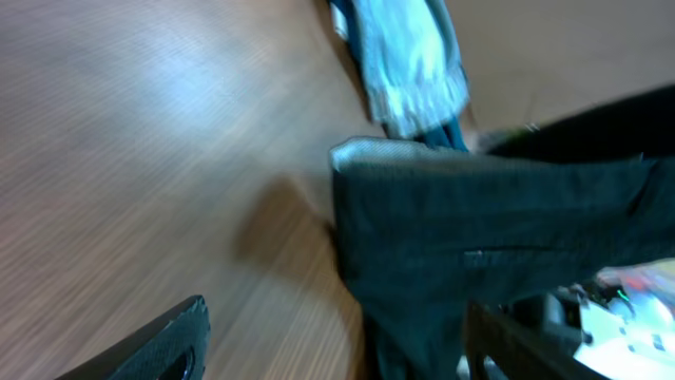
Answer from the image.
The distance of the surface at column 229, row 322 from the surface at column 225, row 32 is about 19.8 cm.
From the camera's viewpoint, the closer of the surface at column 292, row 163 and the surface at column 210, row 189 is the surface at column 210, row 189.
The z-distance from the camera to the surface at column 314, row 26 is 33.0 cm.
In camera coordinates, the surface at column 264, row 56 has a depth of 26.9 cm.
The distance between the lens and the surface at column 225, row 32 is 24.1 cm.
From where the picture was taken, the surface at column 283, row 273 is about 26.0 cm away.
Looking through the camera, the surface at column 229, row 322 is about 21.7 cm away.
Taking depth into account, the surface at column 210, row 189 and the surface at column 292, row 163 are 8.2 cm apart.
